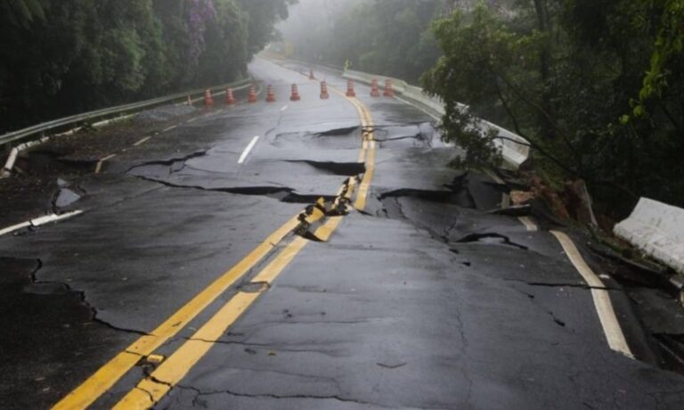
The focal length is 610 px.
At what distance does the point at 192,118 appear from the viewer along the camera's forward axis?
73.6 feet

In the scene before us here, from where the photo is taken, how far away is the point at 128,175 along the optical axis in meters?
11.7

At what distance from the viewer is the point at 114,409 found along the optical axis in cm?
313

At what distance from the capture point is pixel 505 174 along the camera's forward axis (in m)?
11.6

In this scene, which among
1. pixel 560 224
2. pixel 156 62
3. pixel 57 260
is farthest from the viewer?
pixel 156 62

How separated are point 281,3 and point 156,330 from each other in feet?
174

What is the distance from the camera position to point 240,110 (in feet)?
83.6

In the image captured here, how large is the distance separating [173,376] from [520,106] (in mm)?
13198

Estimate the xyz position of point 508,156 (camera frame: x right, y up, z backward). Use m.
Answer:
(3.53, 1.03, -13.02)

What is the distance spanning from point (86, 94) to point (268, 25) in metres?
35.1

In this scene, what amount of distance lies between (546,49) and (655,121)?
3018 millimetres

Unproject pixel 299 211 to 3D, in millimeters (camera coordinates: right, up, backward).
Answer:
(-576, -91, -8336)

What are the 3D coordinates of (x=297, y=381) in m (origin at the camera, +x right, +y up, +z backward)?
(-0.25, -0.99, -3.44)

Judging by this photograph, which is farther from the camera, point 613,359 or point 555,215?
point 555,215

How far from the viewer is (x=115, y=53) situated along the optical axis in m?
21.0

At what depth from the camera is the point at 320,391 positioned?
10.9 feet

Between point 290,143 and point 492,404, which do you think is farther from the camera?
point 290,143

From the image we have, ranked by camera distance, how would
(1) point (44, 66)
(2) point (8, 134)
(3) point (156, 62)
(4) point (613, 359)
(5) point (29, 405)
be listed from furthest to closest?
(3) point (156, 62), (1) point (44, 66), (2) point (8, 134), (4) point (613, 359), (5) point (29, 405)

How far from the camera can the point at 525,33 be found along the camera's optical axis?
19734mm

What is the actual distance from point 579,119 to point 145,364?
12234mm

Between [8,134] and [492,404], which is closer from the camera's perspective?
[492,404]

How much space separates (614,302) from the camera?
5418 millimetres

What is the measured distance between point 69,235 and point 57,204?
2.44 meters
